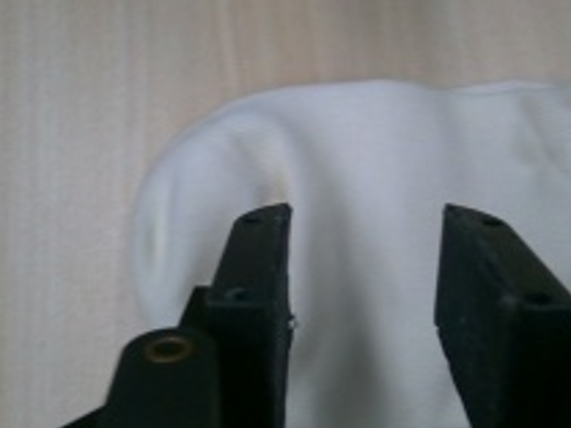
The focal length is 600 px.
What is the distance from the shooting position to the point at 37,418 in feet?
0.470

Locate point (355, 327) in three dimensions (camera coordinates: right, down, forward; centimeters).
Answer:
(1.7, 2.8, 14.5)

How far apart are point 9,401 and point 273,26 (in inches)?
4.67

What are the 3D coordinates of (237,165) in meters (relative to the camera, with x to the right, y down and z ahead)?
(-0.012, -0.012, 0.152)

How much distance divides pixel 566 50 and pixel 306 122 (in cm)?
7.7

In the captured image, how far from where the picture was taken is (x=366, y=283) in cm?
14.8

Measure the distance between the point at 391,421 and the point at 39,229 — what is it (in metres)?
0.100

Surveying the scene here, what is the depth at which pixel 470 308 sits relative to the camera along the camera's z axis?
79 mm

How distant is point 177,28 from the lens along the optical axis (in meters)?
0.169

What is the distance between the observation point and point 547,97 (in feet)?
0.527

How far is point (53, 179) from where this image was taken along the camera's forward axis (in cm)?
15.8

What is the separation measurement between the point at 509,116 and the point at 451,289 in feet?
0.292

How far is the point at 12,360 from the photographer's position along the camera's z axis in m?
0.147

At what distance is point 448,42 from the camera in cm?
16.6

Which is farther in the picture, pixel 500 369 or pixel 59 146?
pixel 59 146

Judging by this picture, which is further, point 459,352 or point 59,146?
point 59,146

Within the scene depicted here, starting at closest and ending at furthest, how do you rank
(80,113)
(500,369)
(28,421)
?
(500,369) → (28,421) → (80,113)

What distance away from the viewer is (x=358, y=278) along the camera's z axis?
148mm

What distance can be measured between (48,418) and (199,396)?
0.323 ft

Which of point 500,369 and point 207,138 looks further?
point 207,138

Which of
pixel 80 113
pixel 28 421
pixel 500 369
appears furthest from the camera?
pixel 80 113

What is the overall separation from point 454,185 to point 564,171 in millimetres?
30

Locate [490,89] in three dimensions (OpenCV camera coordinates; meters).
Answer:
(0.056, -0.034, 0.162)
